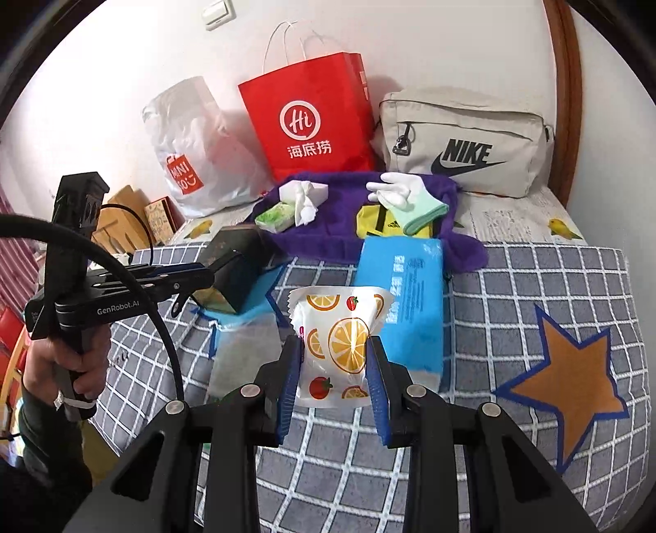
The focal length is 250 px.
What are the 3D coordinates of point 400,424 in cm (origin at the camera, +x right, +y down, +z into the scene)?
(2.0, 4.3, 6.4)

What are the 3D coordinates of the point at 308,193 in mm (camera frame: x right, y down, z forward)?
(-44, -148, 418)

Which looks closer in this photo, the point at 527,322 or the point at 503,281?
the point at 527,322

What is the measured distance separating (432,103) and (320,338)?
44.6 cm

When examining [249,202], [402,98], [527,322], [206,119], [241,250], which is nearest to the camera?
[527,322]

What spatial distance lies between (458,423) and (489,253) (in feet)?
0.954

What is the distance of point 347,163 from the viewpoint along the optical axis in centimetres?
46.1

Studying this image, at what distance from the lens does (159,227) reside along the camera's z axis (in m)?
0.836

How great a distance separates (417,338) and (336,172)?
38.9 cm

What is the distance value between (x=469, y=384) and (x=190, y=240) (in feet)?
1.904

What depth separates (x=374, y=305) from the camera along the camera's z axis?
0.124 metres

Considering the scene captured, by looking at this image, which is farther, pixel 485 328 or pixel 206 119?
pixel 206 119

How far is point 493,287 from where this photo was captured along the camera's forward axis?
0.848 ft

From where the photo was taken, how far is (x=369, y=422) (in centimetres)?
19.8

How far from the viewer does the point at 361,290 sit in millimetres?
127

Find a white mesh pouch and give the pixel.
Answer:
(242,353)

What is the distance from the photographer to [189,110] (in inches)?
14.21

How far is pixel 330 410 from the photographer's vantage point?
21.3cm
